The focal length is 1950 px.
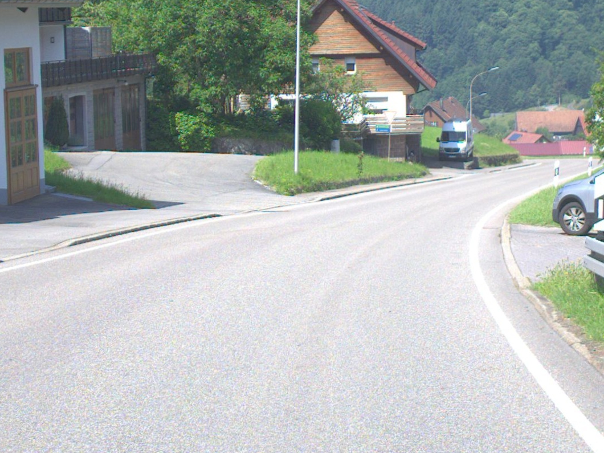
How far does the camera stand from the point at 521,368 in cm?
1466

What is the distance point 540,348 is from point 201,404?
4655mm

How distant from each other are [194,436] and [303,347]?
5.13 meters

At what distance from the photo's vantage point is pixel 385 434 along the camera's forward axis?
11.0 m

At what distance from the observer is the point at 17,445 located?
34.5ft

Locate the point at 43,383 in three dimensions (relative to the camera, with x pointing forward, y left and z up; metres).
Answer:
(13.38, 1.77, -1.07)

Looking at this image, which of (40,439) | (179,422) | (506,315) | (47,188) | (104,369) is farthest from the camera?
(47,188)

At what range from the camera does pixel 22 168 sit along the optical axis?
4803cm

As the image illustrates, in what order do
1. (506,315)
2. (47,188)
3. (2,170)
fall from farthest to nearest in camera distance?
1. (47,188)
2. (2,170)
3. (506,315)

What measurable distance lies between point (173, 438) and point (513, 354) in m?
5.41

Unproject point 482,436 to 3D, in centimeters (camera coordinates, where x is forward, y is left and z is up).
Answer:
(1106, -102, -118)

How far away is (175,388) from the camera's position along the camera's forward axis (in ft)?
42.9

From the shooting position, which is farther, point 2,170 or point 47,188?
point 47,188

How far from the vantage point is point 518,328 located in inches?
709

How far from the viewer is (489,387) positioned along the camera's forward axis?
13400mm

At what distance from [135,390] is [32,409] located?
1.16m

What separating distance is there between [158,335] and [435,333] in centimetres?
247

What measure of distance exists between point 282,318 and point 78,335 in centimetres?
258

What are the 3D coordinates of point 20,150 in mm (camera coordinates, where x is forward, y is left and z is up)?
(47889, 6913, 1855)

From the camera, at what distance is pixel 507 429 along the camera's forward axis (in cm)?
1136

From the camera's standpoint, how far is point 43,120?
49.9m

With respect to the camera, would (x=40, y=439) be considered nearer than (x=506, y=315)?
Yes

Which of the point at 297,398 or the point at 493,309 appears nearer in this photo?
the point at 297,398
